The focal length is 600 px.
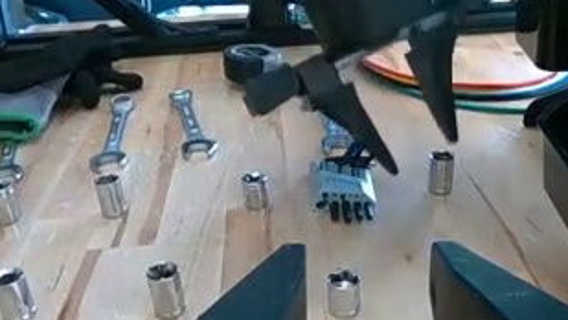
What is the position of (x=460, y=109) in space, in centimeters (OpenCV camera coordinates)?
(16.1, -4.6, 53.2)

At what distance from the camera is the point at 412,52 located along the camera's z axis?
0.405 meters

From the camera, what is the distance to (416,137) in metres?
0.490

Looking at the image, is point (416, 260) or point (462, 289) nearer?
point (462, 289)

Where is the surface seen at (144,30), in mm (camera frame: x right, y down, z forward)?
(-169, -157, 734)

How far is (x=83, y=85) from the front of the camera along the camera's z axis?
1.946ft

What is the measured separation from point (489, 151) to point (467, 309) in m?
0.401

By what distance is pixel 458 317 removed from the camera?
0.087m

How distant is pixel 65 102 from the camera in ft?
1.999

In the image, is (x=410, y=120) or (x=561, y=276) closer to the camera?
(x=561, y=276)

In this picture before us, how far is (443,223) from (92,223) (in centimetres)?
23.5

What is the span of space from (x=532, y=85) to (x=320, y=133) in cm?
22.1

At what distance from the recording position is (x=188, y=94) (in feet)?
1.912

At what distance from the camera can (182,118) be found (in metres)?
0.545

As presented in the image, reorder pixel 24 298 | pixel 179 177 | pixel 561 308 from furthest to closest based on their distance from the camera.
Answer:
1. pixel 179 177
2. pixel 24 298
3. pixel 561 308

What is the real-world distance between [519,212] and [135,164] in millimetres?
292

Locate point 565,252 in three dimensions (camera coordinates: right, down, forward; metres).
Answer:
(0.168, 0.055, 0.343)

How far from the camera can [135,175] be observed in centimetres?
46.5

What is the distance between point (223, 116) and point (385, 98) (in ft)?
0.504

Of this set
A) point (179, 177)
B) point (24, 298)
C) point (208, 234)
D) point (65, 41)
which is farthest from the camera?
point (65, 41)

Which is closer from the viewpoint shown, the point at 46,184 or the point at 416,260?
the point at 416,260

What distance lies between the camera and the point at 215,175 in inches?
17.95

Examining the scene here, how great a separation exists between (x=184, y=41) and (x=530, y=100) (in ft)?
1.336
